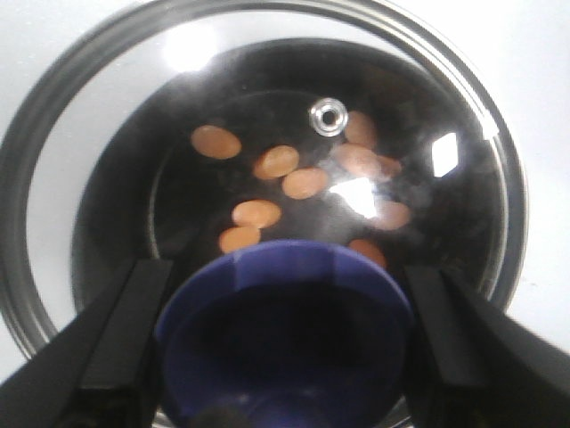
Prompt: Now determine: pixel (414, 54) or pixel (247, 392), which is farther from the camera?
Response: Pixel (414, 54)

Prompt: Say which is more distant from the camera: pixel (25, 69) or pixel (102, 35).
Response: Pixel (25, 69)

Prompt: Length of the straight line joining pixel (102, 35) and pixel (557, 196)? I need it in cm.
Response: 27.6 cm

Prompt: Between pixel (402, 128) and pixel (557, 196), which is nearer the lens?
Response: Pixel (402, 128)

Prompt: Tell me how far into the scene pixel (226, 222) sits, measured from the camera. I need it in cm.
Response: 25.2 cm

